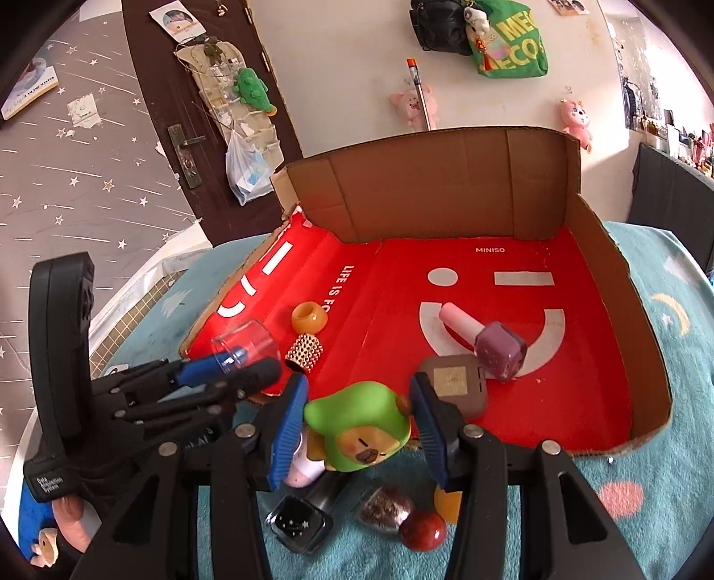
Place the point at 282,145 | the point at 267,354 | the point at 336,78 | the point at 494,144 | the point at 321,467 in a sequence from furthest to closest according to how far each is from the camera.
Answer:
the point at 282,145 → the point at 336,78 → the point at 494,144 → the point at 267,354 → the point at 321,467

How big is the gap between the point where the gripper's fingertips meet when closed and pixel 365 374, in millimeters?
88

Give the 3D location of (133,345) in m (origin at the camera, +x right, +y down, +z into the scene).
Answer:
(-0.419, 0.066, 0.382)

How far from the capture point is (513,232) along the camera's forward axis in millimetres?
281

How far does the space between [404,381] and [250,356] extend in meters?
0.115

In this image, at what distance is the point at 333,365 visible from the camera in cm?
23.1

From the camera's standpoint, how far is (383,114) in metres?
1.058

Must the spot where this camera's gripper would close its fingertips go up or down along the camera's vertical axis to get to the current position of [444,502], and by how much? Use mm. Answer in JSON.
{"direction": "down", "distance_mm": 69}

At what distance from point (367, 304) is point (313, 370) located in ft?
0.284

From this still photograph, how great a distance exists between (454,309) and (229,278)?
0.737 ft

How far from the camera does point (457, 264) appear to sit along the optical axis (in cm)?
28.8

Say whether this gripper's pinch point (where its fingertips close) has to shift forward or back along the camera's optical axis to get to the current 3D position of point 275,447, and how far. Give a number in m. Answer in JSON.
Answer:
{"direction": "back", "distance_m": 0.058}

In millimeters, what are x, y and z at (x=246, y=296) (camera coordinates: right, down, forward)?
(-126, -16, 291)

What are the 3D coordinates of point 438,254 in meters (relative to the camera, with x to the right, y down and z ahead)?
(0.095, -0.065, 0.308)

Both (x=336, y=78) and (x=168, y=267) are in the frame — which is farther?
(x=336, y=78)

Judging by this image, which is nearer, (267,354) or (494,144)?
(267,354)

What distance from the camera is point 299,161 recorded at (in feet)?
1.052

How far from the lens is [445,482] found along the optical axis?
63 millimetres

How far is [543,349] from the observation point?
0.591 feet

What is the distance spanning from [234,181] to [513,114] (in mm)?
1230

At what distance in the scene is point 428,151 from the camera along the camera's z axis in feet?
0.844

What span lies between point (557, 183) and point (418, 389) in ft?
0.929

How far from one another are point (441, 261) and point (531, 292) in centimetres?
10.9

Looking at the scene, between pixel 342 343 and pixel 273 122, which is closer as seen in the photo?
pixel 342 343

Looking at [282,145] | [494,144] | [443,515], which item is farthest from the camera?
[282,145]

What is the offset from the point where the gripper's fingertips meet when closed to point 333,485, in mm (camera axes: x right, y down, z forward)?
(-17, 76, 20)

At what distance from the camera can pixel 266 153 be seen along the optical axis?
1.040 metres
